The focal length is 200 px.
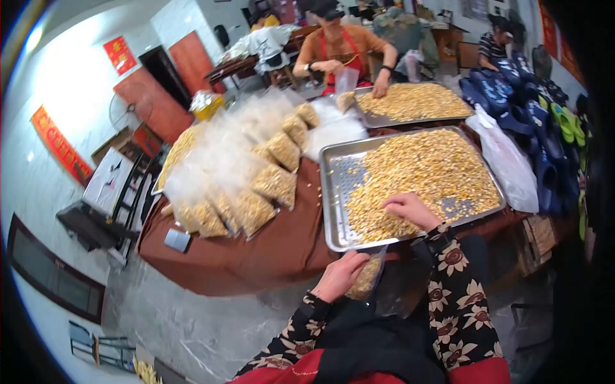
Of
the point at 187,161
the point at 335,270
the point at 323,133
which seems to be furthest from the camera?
the point at 323,133

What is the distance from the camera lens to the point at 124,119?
195.8 centimetres

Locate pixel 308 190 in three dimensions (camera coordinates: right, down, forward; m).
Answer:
(0.028, 0.026, 0.666)

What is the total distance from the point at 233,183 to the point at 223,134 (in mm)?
249

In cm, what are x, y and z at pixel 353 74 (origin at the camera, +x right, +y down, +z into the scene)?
(24.5, -49.8, 78.5)

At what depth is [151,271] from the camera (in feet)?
5.239

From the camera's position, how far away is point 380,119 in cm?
78.4

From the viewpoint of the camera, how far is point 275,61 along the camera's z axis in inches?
99.17

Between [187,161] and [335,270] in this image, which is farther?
[187,161]

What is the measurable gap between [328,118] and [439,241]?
2.517 ft

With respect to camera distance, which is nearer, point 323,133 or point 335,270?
point 335,270

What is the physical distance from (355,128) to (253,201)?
52.7cm

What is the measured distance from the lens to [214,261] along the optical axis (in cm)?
58.1

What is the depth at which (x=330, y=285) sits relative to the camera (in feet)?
1.147

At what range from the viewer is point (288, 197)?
2.083ft

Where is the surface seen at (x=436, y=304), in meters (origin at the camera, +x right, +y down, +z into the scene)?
(0.292, 0.259, 0.285)

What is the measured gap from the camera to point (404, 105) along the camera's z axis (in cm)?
80.5

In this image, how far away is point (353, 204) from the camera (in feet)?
1.853

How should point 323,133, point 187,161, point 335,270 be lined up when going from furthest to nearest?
point 323,133 > point 187,161 > point 335,270

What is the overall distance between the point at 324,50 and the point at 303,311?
3.939ft

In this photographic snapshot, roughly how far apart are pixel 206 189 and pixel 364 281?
57.6cm

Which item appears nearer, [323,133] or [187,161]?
[187,161]

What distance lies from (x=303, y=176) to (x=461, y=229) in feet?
1.846
